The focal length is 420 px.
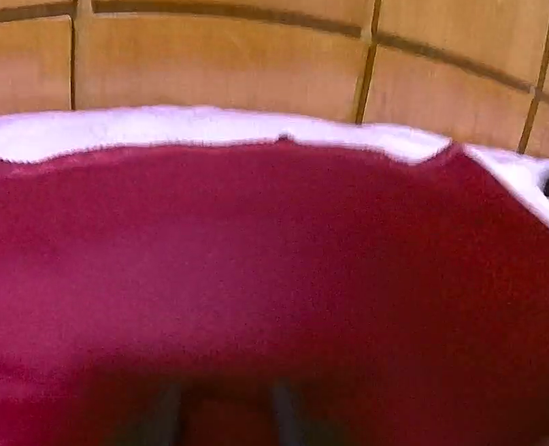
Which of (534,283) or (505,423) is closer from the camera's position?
(505,423)

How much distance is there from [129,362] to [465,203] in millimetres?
237

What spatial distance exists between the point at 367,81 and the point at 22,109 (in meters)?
0.500

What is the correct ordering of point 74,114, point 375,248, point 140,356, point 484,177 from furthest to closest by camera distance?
1. point 74,114
2. point 484,177
3. point 375,248
4. point 140,356

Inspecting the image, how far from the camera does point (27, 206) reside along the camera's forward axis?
17.4 centimetres

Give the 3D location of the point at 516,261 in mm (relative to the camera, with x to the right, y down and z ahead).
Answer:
(146, 17, 220)

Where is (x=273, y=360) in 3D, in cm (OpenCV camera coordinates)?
(0.0, 4.6, 13.4)

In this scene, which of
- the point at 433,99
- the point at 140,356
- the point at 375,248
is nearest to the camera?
the point at 140,356

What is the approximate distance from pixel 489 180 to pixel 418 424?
255 millimetres

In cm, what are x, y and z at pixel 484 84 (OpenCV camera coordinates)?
(38.1, -25.9, 66.1)

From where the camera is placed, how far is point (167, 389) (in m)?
0.103

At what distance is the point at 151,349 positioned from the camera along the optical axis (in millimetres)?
127

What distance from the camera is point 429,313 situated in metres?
0.170

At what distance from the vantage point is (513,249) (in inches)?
9.07

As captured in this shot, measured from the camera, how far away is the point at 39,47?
1.477ft

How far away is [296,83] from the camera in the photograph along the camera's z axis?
1.929ft

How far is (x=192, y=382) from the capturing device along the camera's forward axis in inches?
4.74

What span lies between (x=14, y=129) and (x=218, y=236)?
331 millimetres

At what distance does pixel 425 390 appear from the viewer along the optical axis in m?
0.138

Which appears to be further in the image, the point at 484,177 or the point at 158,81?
the point at 158,81

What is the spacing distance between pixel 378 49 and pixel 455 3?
6.67 inches

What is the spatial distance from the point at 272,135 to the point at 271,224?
0.284 m

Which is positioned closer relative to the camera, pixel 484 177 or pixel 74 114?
pixel 484 177
